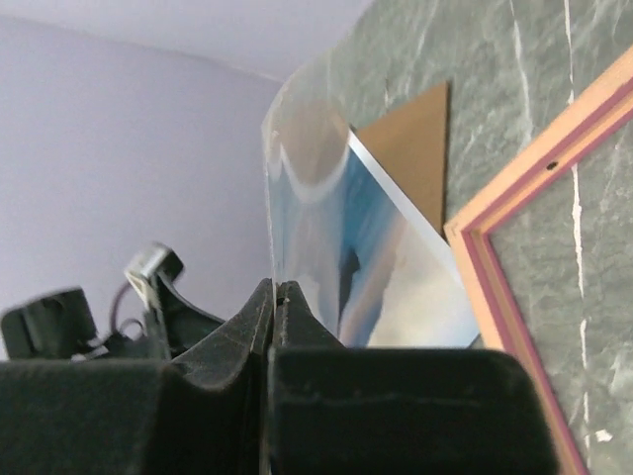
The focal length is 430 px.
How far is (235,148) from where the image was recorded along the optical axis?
735mm

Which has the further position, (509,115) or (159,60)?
(159,60)

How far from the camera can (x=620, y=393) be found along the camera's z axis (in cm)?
23.5

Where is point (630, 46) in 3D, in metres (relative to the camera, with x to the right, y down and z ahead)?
(0.178, -0.109, 0.249)

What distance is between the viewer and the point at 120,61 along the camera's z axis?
0.675 m

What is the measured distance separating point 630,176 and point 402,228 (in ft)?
0.695

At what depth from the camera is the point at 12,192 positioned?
1.948 ft

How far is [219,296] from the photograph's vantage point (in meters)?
0.695

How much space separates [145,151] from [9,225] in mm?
221

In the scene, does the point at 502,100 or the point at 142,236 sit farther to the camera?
the point at 142,236

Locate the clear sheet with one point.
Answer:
(307,169)

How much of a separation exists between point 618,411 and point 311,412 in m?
0.272

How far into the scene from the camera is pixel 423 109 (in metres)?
0.421

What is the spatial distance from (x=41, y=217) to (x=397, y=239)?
0.512 meters

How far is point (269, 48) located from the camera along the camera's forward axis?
0.683 m

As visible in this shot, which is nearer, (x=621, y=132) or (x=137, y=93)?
(x=621, y=132)

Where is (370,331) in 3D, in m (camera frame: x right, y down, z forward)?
(0.058, 0.101, 0.468)

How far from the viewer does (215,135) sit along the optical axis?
72.4cm
